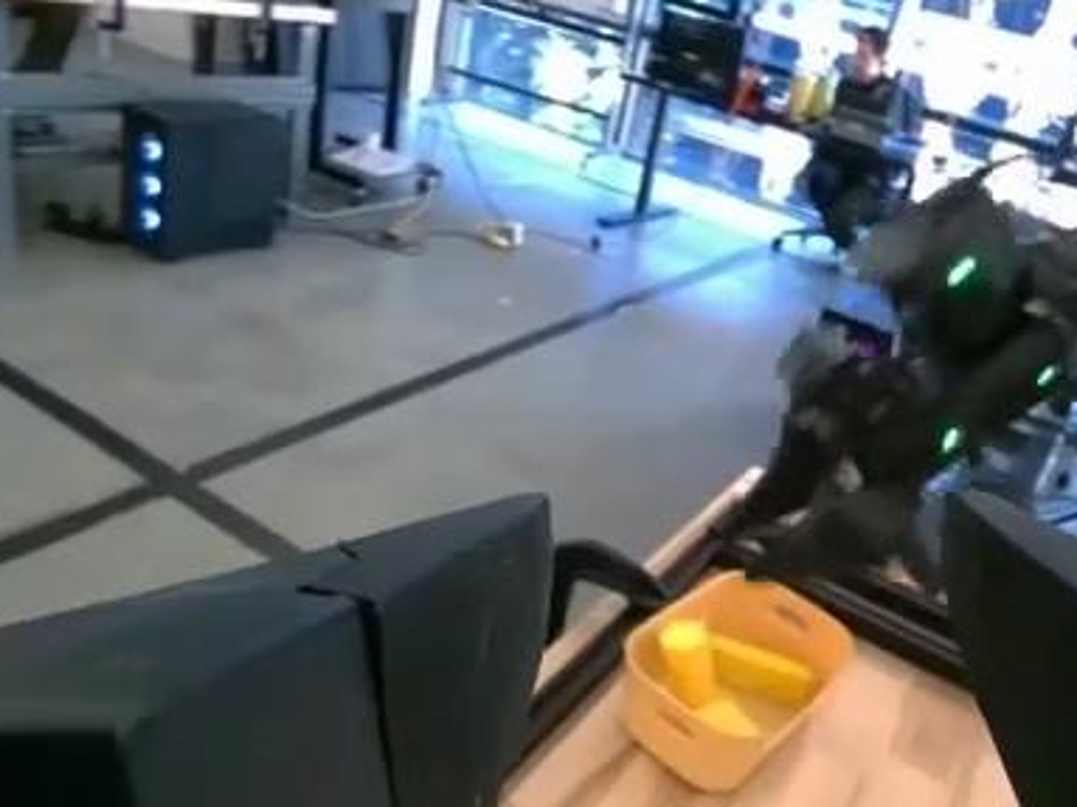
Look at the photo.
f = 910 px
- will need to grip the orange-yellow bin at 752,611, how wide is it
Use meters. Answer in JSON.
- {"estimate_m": 0.115}
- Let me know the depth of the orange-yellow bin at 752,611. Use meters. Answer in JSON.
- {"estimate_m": 0.658}
